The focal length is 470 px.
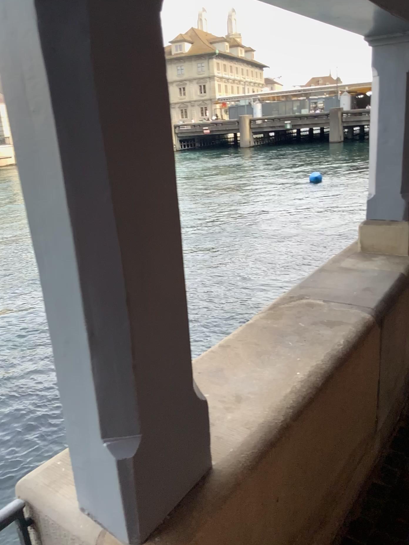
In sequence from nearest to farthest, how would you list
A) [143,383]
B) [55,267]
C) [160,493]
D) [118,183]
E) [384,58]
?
1. [118,183]
2. [55,267]
3. [143,383]
4. [160,493]
5. [384,58]

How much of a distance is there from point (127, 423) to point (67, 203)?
41cm

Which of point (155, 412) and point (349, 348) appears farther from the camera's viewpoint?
point (349, 348)

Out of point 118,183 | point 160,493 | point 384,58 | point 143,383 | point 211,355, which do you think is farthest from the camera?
point 384,58

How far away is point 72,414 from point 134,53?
2.22ft

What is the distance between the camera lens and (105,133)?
2.34 ft

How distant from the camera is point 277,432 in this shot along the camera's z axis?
4.11ft

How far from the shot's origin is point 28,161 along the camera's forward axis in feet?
2.53

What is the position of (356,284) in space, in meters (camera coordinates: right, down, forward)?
(0.70, 0.06, 2.15)

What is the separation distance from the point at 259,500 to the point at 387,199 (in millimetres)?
1860

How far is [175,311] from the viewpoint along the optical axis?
3.02ft

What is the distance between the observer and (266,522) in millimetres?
1254

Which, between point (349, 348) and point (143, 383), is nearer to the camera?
point (143, 383)

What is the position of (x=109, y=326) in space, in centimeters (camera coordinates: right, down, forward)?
(-16, 9, 80)

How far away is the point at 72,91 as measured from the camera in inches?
26.9

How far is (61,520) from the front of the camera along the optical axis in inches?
40.3

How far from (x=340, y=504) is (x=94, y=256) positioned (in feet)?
5.02

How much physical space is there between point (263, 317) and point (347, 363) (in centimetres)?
36

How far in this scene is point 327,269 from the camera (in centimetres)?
235

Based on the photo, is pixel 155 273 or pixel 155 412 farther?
pixel 155 412

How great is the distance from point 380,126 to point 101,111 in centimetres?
212

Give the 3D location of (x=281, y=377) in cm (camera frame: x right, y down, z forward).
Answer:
(24, 32, 145)

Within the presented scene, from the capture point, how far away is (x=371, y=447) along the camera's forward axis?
2062 mm
